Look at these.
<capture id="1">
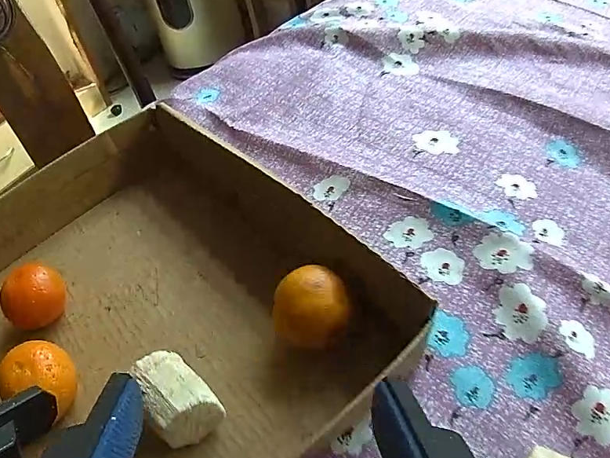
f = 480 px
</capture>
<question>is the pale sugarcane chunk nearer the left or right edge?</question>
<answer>Left</answer>
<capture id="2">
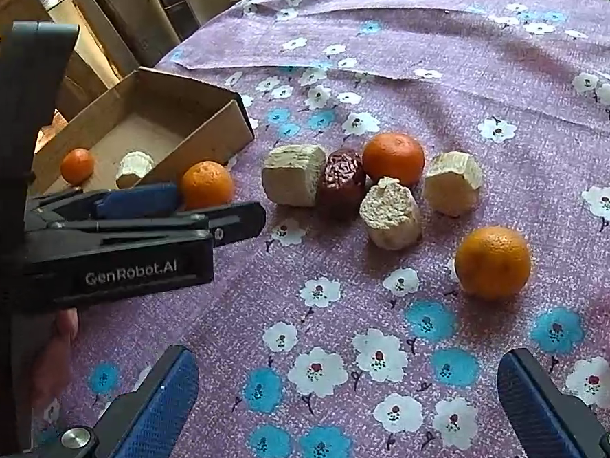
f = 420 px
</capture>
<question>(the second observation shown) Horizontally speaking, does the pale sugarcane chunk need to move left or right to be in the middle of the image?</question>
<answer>Left</answer>
